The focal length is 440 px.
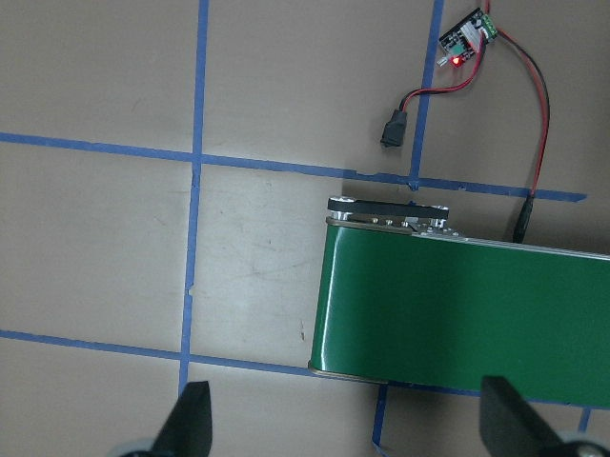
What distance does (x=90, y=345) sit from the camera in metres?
0.535

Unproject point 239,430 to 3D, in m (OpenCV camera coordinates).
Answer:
(-0.084, 0.248, 0.545)

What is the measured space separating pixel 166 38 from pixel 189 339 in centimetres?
33.9

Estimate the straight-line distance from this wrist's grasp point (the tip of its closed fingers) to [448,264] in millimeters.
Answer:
288

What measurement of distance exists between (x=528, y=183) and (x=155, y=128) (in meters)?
0.408

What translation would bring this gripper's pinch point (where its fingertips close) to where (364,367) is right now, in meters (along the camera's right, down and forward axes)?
(0.044, 0.079, 0.278)

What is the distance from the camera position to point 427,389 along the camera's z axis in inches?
20.60

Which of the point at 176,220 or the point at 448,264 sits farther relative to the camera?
the point at 176,220

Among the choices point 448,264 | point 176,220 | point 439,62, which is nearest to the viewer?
point 448,264

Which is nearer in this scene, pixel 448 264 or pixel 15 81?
pixel 448 264

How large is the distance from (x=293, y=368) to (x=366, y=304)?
0.155m

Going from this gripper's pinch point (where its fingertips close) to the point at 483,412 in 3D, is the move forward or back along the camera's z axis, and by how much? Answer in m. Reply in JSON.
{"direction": "back", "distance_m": 0.018}

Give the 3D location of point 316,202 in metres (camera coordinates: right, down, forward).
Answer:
(0.010, -0.031, 0.490)

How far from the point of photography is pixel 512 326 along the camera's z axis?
0.428 m

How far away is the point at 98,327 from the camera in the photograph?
1.740 feet

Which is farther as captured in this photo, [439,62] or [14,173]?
[14,173]

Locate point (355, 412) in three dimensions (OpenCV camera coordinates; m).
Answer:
(0.057, 0.220, 0.533)

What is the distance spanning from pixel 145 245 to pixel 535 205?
436 mm

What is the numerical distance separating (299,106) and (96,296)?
0.325 meters

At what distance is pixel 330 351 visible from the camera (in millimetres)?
437

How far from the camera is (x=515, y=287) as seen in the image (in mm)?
422

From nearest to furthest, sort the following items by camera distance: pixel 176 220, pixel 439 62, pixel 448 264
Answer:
pixel 448 264 < pixel 439 62 < pixel 176 220

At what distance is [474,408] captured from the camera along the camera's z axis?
524 mm

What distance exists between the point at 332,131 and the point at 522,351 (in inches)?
11.56

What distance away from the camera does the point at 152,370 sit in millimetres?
537

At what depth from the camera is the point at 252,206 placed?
0.494 meters

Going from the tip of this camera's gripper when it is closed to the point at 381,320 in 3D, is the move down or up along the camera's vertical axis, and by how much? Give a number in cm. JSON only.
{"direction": "down", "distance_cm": 3.1}
